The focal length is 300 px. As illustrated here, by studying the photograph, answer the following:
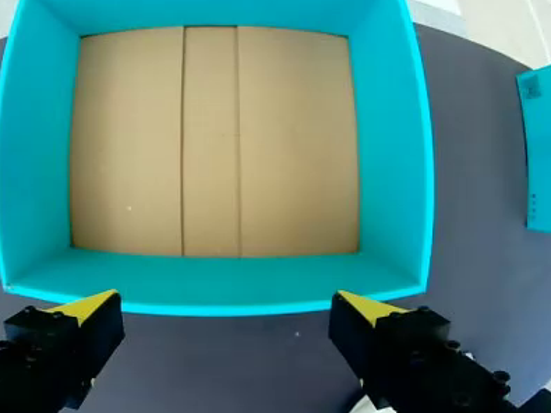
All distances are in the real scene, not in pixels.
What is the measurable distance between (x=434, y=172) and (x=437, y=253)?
11.7 centimetres

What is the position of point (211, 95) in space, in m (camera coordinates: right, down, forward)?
(-0.071, -0.127, 0.315)

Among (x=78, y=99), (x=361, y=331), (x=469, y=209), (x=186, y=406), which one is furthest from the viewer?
(x=469, y=209)

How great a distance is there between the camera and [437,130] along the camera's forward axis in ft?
1.233

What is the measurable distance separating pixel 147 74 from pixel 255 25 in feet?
0.482

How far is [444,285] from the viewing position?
0.399 m

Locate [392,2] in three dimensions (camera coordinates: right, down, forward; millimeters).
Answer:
(121, -188, 216)

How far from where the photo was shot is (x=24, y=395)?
3.6cm

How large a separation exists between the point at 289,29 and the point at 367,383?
0.367 metres

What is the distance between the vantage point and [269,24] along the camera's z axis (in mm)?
312

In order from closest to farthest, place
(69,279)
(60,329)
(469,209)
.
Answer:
1. (60,329)
2. (69,279)
3. (469,209)

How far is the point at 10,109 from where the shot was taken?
0.171 m

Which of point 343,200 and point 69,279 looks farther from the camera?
point 343,200

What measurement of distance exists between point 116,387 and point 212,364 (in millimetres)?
157

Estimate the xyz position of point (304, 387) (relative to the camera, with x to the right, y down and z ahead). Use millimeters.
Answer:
(52, 264, 374)

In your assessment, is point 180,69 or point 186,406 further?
point 186,406

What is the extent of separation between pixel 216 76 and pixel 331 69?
0.142 meters

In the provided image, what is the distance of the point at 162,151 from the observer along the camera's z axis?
0.311m

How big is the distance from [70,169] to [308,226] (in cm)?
29.9

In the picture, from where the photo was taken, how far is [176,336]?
337 millimetres

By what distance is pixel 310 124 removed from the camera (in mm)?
337

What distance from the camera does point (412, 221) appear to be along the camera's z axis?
0.809ft

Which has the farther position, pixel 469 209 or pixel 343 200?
pixel 469 209
